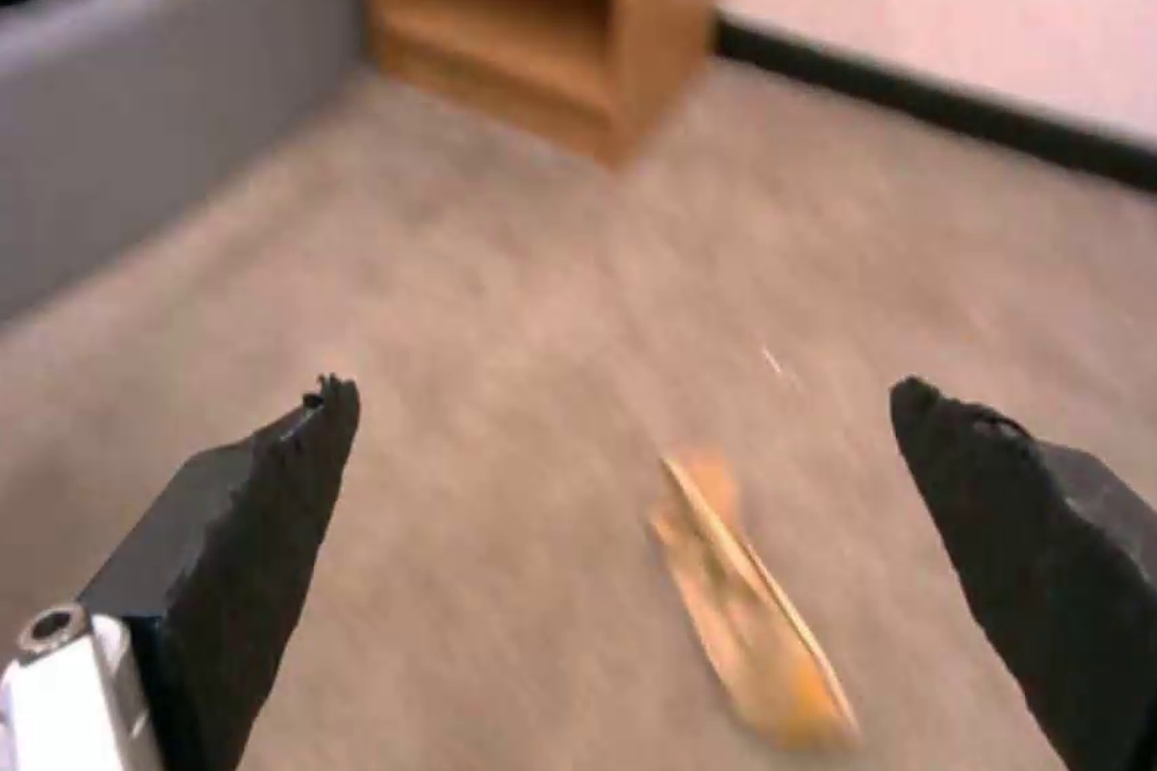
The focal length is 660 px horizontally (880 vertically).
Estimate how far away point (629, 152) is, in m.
0.85
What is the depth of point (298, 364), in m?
0.62
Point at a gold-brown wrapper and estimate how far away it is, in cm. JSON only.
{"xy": [748, 620], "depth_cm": 42.5}
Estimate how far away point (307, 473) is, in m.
0.10
